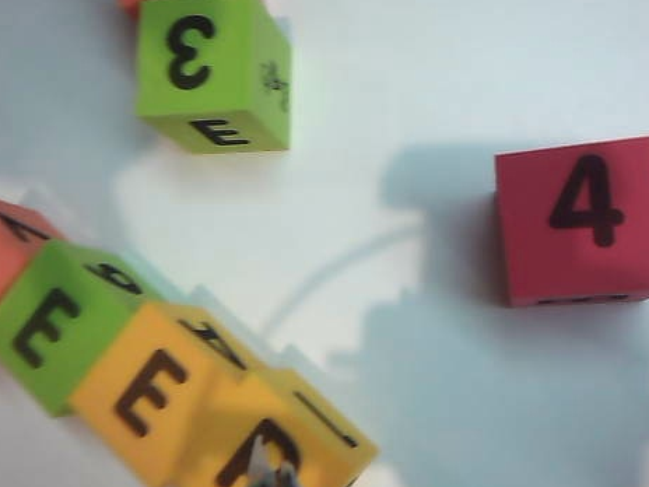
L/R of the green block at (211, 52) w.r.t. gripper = left
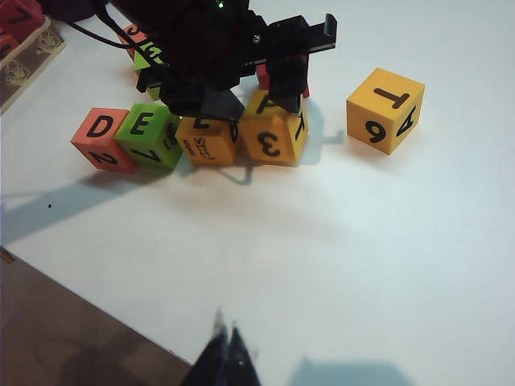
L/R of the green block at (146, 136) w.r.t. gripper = left
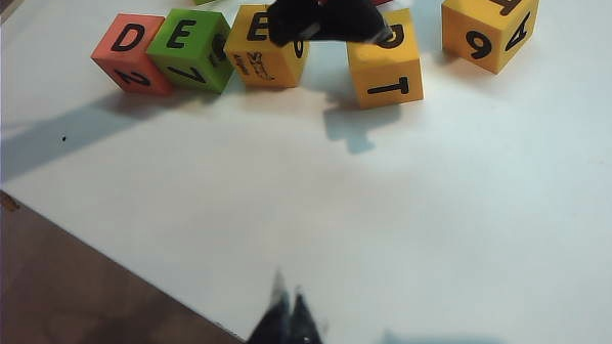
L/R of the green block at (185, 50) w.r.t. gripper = left
